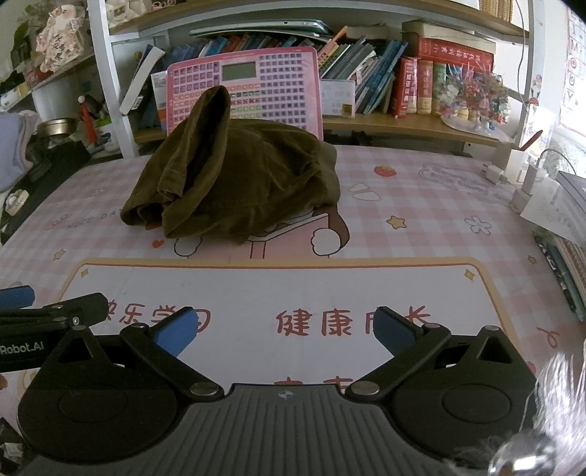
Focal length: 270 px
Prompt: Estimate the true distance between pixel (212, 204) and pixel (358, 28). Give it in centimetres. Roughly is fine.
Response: 53 cm

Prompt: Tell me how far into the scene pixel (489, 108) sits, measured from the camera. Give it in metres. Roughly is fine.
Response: 0.42 m

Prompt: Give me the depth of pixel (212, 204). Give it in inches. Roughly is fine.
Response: 11 in

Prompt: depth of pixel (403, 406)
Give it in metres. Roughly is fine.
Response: 0.05 m

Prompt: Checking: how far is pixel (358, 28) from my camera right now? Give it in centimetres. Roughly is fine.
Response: 45 cm

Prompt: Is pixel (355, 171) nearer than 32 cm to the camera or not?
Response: No

